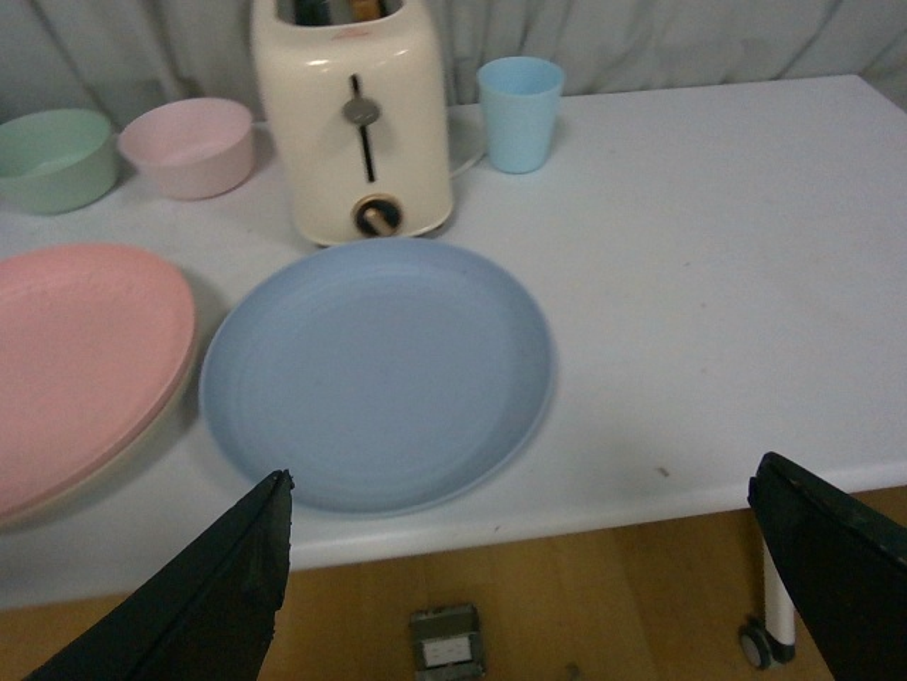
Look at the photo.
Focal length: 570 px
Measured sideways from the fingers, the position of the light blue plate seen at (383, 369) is 5.7 cm left.
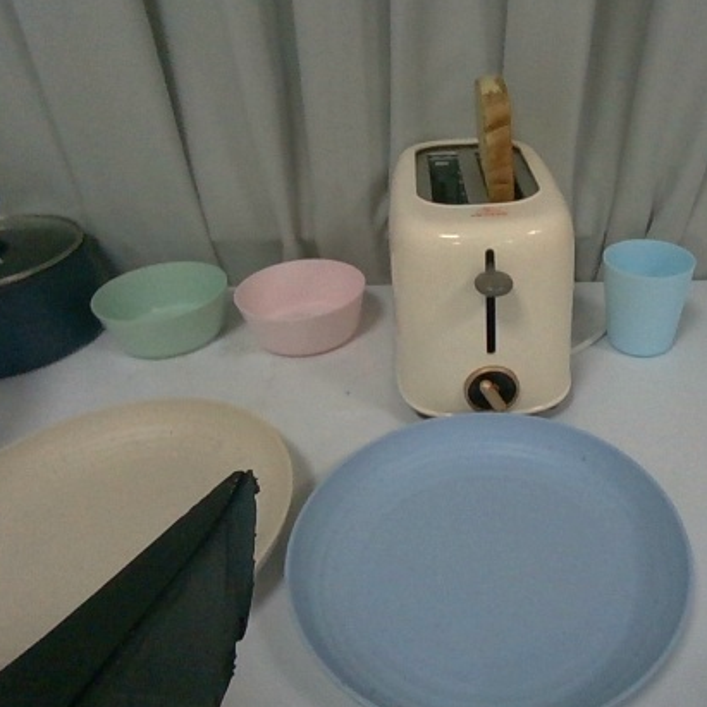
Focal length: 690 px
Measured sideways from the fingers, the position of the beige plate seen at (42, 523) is 27.3 cm left.
